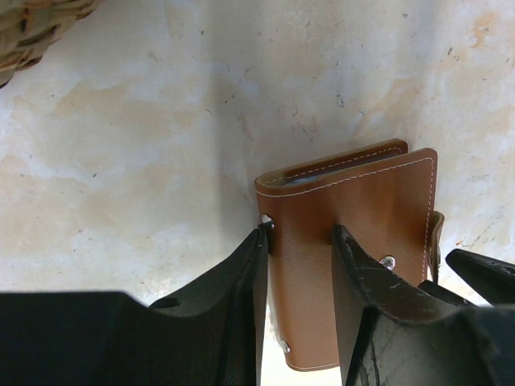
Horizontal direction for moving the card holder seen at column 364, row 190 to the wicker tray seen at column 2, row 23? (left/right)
left
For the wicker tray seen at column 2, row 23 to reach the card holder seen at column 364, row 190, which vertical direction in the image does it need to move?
down
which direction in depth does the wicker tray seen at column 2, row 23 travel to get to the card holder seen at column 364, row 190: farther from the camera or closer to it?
farther
